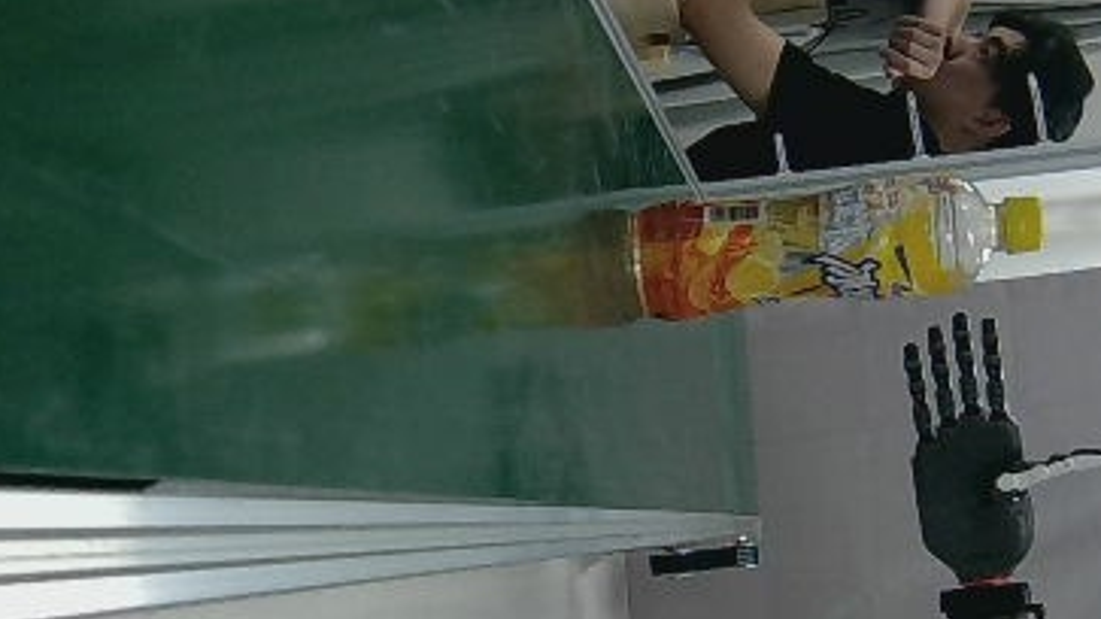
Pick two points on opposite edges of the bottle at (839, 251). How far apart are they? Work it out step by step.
True size: about 5.9 cm
Edge pixels: (834, 190), (844, 295)
Apparent size = sqrt((844 - 834)^2 + (295 - 190)^2) = 105 px
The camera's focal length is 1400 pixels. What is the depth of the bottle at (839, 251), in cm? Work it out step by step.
Depth = focal length * true size / apparent size = 1400 * 5.9 / 105 = 78.7 cm
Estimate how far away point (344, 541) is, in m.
0.310
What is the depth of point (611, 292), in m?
0.701
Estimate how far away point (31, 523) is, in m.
0.191
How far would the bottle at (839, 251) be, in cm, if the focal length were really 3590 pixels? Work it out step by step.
Depth = focal length * true size / apparent size = 3590 * 5.9 / 105 = 201.7 cm
